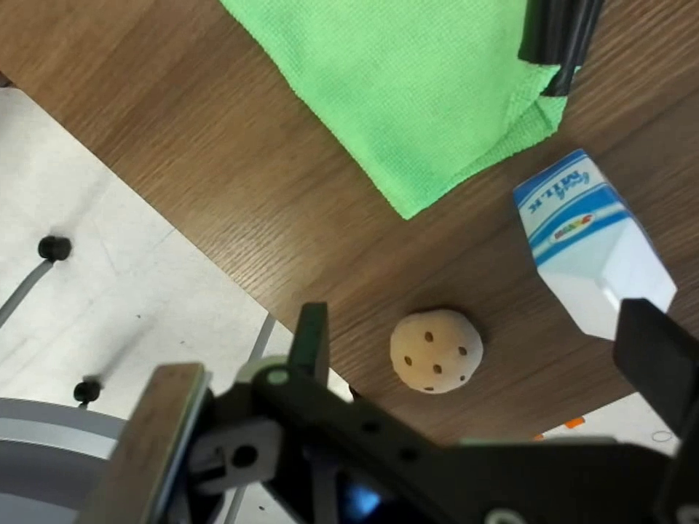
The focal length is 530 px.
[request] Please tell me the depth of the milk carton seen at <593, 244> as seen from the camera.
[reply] About 7.4 in.
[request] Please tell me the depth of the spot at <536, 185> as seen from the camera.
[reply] About 9.8 in.
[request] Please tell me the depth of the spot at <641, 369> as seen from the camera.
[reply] About 5.6 in.
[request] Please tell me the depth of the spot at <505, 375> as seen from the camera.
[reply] About 13.1 in.
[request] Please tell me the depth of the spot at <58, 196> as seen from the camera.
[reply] About 45.3 in.
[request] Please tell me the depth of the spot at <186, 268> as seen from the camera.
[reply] About 47.1 in.
